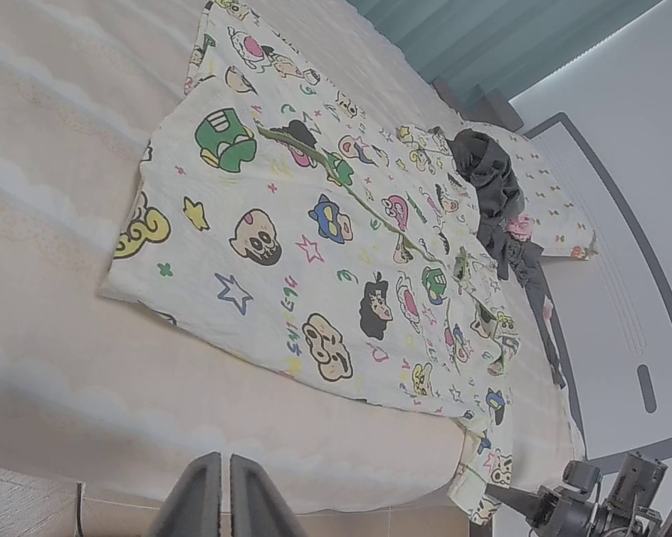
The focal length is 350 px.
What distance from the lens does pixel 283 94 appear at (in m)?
0.339

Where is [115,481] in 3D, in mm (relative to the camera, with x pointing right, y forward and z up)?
(-112, 146, -119)

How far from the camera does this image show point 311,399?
0.213m

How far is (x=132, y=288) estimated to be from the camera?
0.136 meters

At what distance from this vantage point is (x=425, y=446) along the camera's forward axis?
30.6cm

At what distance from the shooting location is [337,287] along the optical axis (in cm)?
27.1

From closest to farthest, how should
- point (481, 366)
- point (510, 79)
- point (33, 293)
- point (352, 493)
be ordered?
point (33, 293) → point (352, 493) → point (481, 366) → point (510, 79)

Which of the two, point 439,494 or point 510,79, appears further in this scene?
point 510,79

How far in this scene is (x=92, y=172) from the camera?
0.149 metres

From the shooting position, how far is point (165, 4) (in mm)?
272

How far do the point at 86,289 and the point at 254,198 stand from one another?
0.133 m

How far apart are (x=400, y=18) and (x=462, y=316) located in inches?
60.92

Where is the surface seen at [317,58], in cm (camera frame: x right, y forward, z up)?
(-1.2, 51.4, 32.9)

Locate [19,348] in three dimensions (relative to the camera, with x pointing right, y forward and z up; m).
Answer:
(-0.123, 0.100, -0.033)

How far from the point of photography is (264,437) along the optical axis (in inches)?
7.20

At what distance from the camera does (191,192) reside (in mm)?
189

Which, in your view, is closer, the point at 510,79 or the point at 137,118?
the point at 137,118

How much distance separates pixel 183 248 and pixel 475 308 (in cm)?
41.0

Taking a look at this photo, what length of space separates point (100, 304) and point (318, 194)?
205 millimetres

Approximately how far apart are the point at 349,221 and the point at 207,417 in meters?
0.220

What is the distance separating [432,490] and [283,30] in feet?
2.035

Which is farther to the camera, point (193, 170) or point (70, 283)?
point (193, 170)

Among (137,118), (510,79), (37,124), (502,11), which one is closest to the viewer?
(37,124)
